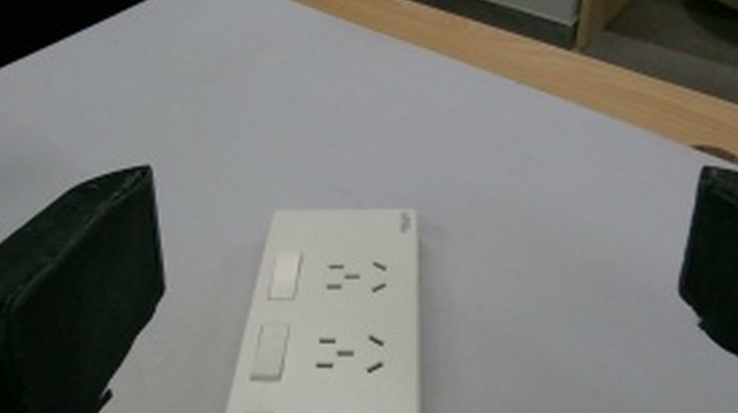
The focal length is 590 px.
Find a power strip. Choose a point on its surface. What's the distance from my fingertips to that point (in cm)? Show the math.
Where the fingertips would meet: pixel (412, 183), depth ≈ 11.2 cm
Power strip: pixel (323, 411), depth ≈ 25.1 cm
Ahead = object depth − fingertip depth = 25.1 − 11.2 = 13.9 cm
Right of the fingertips ≈ -2.7 cm
Down from the fingertips ≈ 10.6 cm
Straight-line distance = √(ahead² + right² + down²) = √(13.9² + (-2.7)² + 10.6²) = 17.7 cm
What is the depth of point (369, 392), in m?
0.255
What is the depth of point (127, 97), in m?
0.492
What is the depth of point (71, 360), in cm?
6.9
